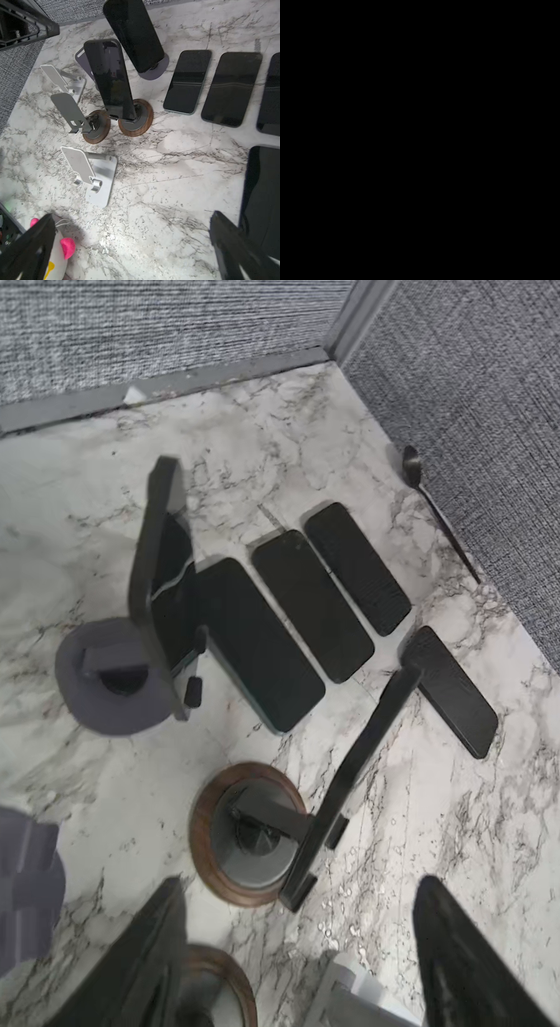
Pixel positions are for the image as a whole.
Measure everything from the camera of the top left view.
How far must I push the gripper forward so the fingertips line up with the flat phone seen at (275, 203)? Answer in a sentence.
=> Looking down the gripper's axis, the fingertips are behind the flat phone seen at (275, 203) by 10.0cm.
